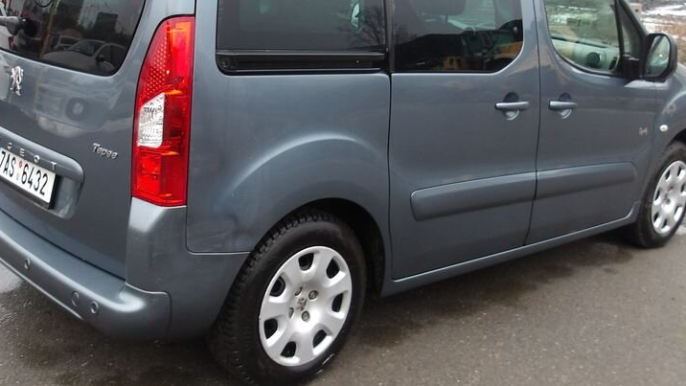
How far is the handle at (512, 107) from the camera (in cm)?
310.9
